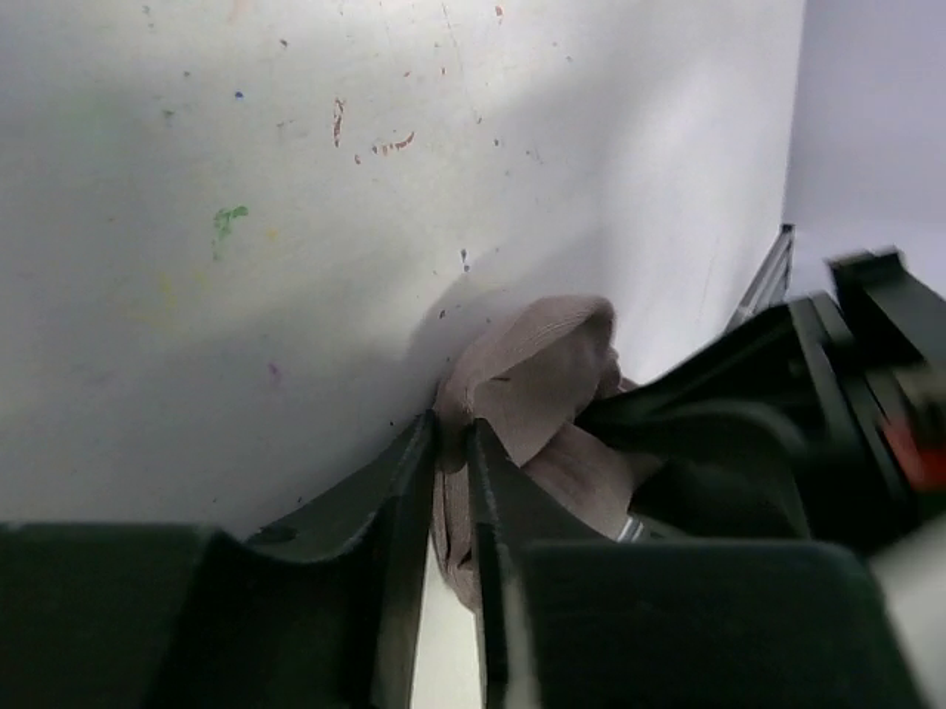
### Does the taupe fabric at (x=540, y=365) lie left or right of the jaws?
Right.

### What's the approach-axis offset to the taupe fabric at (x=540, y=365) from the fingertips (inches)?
Approximately 0.9 in.

